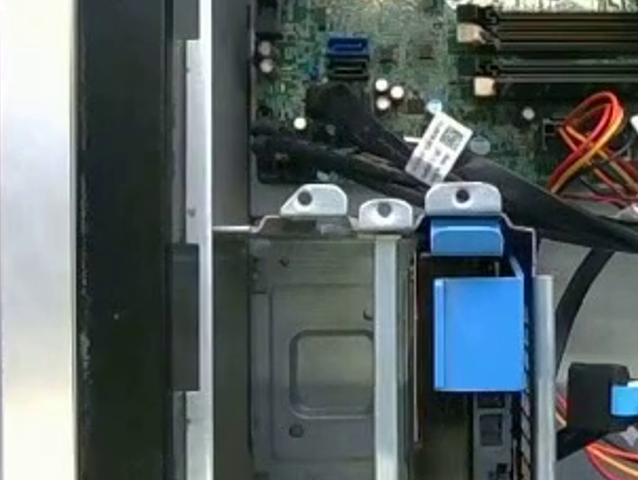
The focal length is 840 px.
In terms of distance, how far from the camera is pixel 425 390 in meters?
0.196

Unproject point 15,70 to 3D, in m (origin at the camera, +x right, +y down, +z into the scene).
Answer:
(-0.126, -0.071, 0.373)

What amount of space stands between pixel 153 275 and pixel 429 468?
0.077 meters

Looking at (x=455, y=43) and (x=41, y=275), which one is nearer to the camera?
(x=455, y=43)

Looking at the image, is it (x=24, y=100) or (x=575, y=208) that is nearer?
(x=575, y=208)

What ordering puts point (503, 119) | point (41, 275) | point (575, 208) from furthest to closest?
point (41, 275) > point (503, 119) > point (575, 208)

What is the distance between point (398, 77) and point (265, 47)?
0.173ft

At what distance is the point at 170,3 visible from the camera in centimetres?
18.4

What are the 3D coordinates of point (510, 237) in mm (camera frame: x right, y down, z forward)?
(45, 0, 195)

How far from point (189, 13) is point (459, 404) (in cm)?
10.7

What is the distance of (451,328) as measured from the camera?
0.626ft

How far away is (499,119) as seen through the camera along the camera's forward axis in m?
0.326

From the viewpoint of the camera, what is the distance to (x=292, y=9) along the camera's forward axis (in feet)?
1.107

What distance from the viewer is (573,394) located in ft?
0.579

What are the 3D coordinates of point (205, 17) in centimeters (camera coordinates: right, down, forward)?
(-2.4, -4.9, 18.8)

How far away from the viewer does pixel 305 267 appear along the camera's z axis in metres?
0.351

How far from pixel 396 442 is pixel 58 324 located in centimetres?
21.6

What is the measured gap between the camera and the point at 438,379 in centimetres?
18.9

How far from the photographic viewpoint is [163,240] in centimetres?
18.2

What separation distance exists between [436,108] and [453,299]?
147mm

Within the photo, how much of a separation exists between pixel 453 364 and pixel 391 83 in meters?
0.168

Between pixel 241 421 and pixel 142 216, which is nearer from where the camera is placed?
pixel 142 216

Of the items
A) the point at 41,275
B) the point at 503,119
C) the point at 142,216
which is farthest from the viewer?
the point at 41,275
